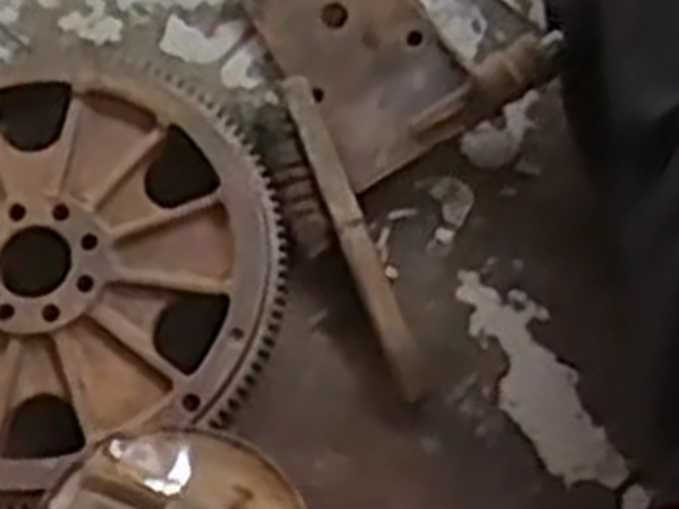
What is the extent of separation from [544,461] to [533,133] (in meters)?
0.220

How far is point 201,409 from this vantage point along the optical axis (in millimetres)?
863

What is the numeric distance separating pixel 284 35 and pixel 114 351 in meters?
0.261

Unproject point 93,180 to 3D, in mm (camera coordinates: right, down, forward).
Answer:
(-160, -49, 923)

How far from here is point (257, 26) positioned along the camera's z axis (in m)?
0.996

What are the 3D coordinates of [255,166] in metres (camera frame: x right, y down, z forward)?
(-0.054, -0.057, 0.922)

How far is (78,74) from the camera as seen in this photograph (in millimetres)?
930

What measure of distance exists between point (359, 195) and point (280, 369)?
0.124 m

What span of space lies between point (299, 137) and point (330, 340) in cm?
13.3

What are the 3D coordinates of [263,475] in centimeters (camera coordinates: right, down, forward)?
(-4.0, 11.6, 74.6)

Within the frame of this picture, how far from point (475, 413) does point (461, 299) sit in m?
0.075

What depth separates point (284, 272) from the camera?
904 millimetres

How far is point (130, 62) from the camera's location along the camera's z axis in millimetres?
974

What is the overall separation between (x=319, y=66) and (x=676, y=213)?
34.7 centimetres

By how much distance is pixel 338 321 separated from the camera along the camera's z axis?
0.922 m

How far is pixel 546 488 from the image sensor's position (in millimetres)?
883

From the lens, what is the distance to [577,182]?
970 mm

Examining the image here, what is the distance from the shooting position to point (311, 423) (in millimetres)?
909
